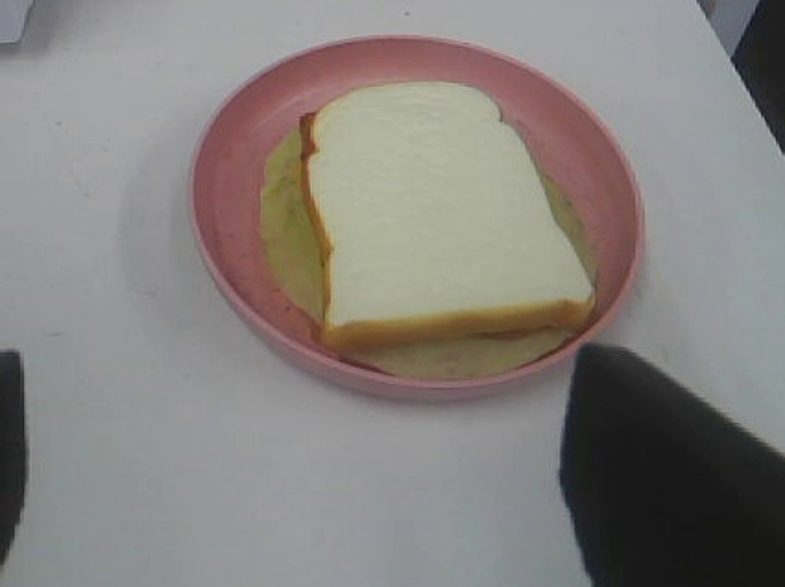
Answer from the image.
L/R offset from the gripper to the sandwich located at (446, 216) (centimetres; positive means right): 6.9
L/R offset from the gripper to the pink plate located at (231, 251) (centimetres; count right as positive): -2.3
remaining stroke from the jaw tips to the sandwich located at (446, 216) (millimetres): 253
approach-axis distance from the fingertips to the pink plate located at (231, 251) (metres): 0.281
